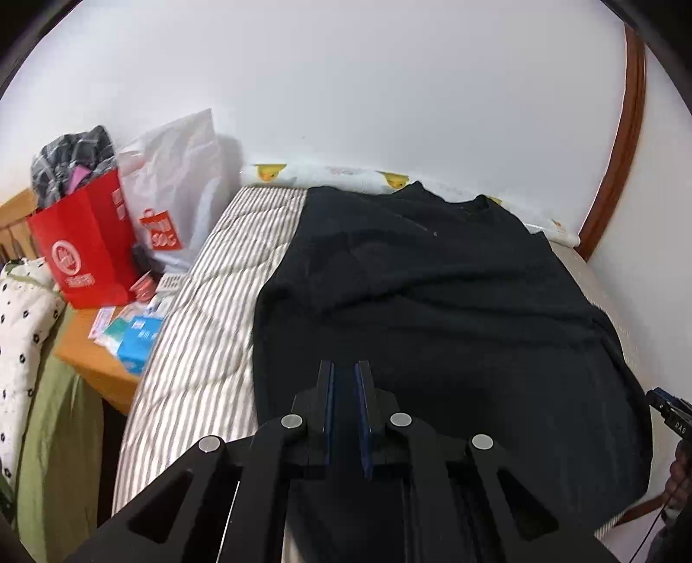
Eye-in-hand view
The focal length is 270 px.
Estimate how far from the lens the spot at pixel (555, 371) is. Report lengths in millimetres.

226 millimeters.

How far is the spot at pixel (543, 221) to the spot at pixel (283, 239) (millimetres)?

630 millimeters.

From the camera's point of view, is the spot at pixel (261, 394) more than 410 millimeters away? Reply YES or NO.

NO.

From the camera, how far is the spot at pixel (543, 221) (millimetres)?

518 millimeters.

For this image, determine the depth of the spot at pixel (164, 251). Report lengths in millimetres.

441 millimeters.

Which sits further from the lens, the spot at pixel (283, 239) or the spot at pixel (491, 387)?

The spot at pixel (283, 239).

Depth estimate for the spot at pixel (197, 123), please. Report lengths in millimetres.

333 millimeters.

